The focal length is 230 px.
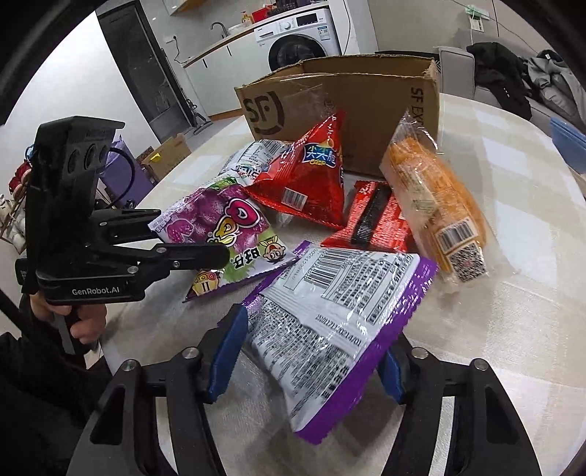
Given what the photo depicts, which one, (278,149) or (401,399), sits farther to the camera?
(278,149)

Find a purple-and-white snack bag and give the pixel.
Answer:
(330, 300)

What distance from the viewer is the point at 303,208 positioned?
188mm

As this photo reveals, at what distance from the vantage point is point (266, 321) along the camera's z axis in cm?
12.2

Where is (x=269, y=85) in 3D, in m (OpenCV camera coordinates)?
(-0.035, -0.176, 0.181)

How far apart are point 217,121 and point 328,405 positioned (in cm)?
318.0

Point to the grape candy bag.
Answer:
[220,216]

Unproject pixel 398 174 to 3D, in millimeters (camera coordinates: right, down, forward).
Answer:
(69, -59, 145)

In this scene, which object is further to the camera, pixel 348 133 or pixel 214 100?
pixel 214 100

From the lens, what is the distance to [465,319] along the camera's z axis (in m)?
0.120

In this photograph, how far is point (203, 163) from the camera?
1.219 ft

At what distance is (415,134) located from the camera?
0.452 ft

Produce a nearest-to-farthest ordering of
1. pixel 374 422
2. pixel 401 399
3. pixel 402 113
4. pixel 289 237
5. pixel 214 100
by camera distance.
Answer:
pixel 401 399
pixel 374 422
pixel 402 113
pixel 289 237
pixel 214 100

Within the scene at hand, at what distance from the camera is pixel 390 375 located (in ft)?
0.235

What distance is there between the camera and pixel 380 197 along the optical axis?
0.575 feet

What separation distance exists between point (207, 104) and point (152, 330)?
10.051 ft

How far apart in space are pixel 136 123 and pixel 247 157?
1.975 metres

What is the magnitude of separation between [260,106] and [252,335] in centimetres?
23.3

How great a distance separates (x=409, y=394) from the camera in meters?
0.061
